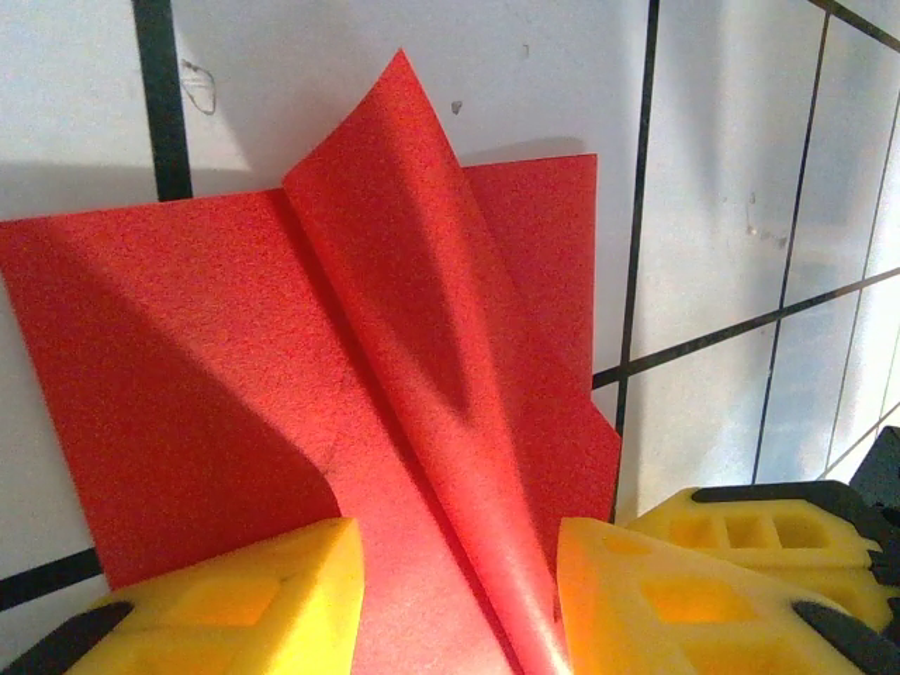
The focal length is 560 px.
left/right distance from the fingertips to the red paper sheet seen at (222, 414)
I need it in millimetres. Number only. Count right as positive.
-32
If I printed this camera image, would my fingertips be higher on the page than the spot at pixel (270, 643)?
yes
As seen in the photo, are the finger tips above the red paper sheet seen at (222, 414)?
no
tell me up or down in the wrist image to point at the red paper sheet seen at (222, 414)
up
